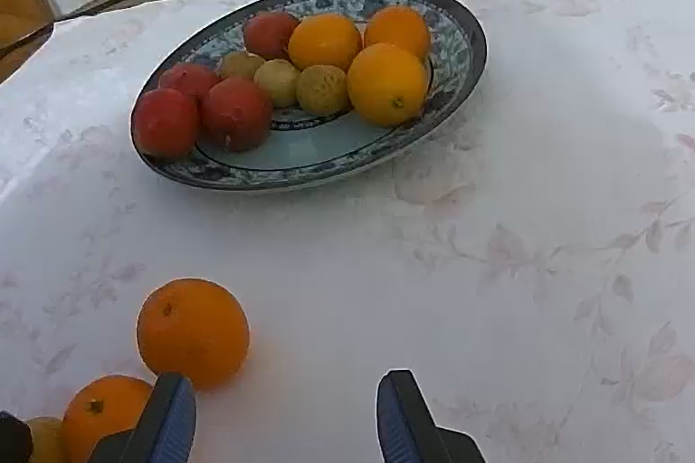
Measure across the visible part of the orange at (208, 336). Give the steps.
Actual span ≈ 3.5 cm
Endpoints: (141, 310), (247, 352)
Span in the image = √((247 − 141)² + (352 − 310)²) = 114 px
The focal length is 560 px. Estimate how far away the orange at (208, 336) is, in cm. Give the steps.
Distance = focal length × actual span ÷ span in the image = 560 × 3.5 ÷ 114 = 17.2 cm
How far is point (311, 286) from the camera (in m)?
0.20
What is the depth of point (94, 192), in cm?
27.1
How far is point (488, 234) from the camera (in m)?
0.19
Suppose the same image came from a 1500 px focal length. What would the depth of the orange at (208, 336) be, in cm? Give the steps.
Distance = focal length × actual span ÷ span in the image = 1500 × 3.5 ÷ 114 = 46.1 cm
